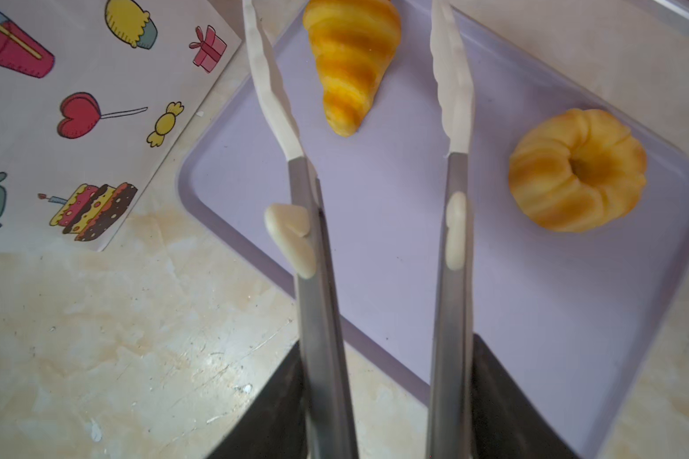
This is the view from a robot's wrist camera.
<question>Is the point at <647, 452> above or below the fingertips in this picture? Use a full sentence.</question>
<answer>The point at <647, 452> appears below the fingertips in the picture.</answer>
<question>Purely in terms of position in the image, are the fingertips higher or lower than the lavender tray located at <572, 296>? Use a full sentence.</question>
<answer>In the image, the fingertips appear lower than the lavender tray located at <572, 296>.</answer>
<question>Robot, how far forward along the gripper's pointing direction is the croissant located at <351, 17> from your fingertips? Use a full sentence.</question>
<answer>The axial distance from the jaws to the croissant located at <351, 17> is 0.212 m.</answer>
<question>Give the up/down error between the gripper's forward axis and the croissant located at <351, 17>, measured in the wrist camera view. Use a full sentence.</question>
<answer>In the end effector frame, the vertical misalignment between the approach axis and the croissant located at <351, 17> is 0.098 m up.</answer>
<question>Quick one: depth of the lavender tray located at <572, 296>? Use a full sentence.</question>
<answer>The camera is separated from the lavender tray by 0.239 m.</answer>
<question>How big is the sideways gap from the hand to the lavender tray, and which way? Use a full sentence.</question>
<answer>To be in line with the lavender tray, the fingertips should slide 0.149 m right.</answer>
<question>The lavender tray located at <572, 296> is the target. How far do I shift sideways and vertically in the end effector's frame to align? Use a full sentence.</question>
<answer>To center the lavender tray located at <572, 296> on the tool axis, the gripper moves 0.149 m right and 0.089 m down.</answer>
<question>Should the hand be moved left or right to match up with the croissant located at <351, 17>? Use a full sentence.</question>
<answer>For alignment with the croissant located at <351, 17>, the direction of travel is left.</answer>
